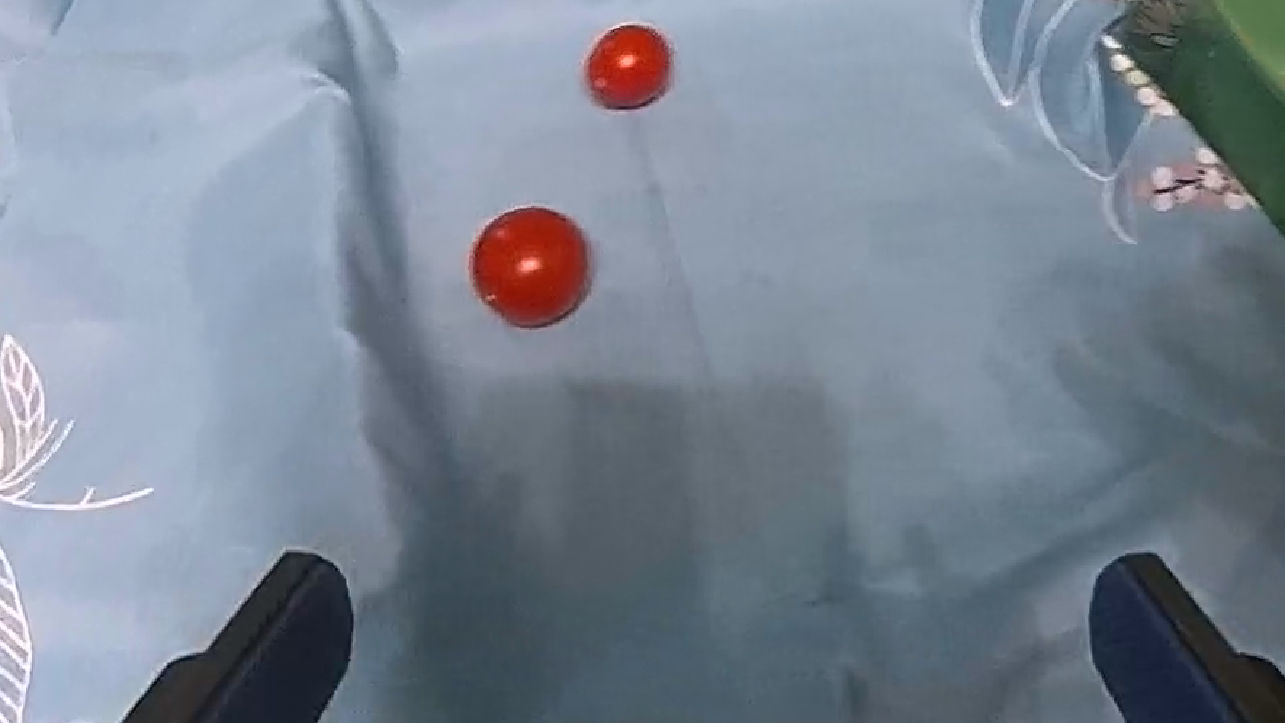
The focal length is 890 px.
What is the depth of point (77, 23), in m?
0.269
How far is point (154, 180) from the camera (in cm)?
23.3
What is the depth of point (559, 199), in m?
0.265
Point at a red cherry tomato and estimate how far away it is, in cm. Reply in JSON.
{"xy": [530, 260], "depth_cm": 22.2}
